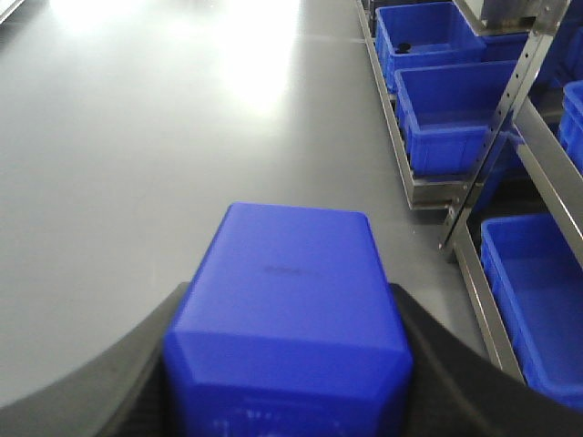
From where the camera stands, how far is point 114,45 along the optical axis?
228.7 centimetres

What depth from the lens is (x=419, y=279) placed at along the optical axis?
134.8 cm

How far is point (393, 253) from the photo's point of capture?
1414mm

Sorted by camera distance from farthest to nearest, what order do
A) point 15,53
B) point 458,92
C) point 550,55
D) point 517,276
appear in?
point 15,53
point 458,92
point 517,276
point 550,55

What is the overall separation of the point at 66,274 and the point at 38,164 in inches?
21.06

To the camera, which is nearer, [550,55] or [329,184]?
[550,55]

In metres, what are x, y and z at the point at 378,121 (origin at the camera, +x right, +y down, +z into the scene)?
(0.370, -0.354, 1.928)

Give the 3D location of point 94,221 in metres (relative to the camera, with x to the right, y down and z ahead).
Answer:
(-0.622, 0.054, 1.437)

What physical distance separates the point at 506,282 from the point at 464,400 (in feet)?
3.468

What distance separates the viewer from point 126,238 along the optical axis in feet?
4.582

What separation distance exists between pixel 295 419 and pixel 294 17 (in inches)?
110.05

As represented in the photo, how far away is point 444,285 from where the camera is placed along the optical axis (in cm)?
133.9

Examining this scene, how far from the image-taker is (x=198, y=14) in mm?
2601

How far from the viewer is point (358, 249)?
11.3 centimetres

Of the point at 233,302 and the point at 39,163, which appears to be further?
the point at 39,163

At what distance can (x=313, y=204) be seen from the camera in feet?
5.093

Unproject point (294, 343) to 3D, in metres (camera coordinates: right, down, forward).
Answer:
(0.001, 0.026, 0.083)

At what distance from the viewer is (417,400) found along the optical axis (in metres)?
0.083

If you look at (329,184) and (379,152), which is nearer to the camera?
(329,184)

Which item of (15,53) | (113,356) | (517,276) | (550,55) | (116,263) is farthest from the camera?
(15,53)

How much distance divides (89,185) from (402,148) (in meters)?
1.057

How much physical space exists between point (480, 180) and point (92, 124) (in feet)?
4.730

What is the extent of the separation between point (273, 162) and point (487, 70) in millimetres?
785
